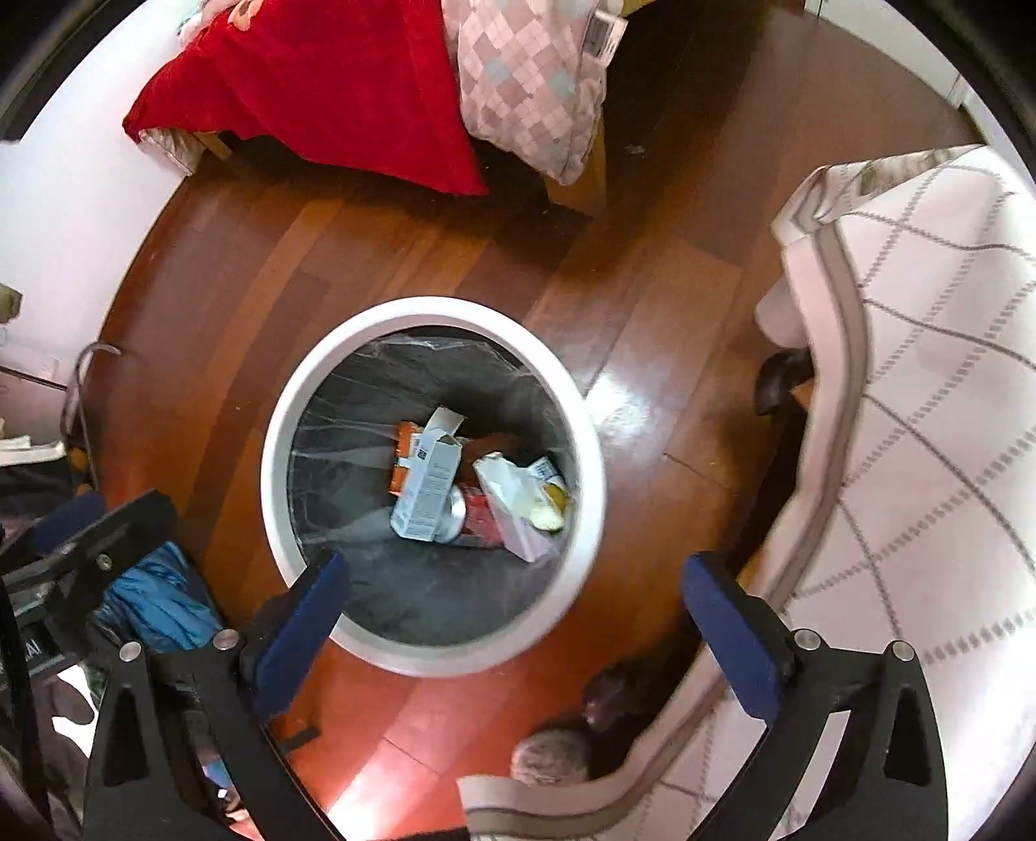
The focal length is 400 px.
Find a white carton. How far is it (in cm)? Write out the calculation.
Position in the image: (433, 465)
Endpoints: (408, 538), (451, 411)
Size in the image = sqrt((451 - 408)**2 + (538 - 411)**2) = 134 px
Actual size ~ 13.0 cm
Depth = focal length * actual size / size in the image = 400 * 13.0 / 134 = 38.8 cm
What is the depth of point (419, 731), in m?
0.465
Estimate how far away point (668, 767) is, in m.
0.158
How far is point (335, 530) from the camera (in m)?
0.307
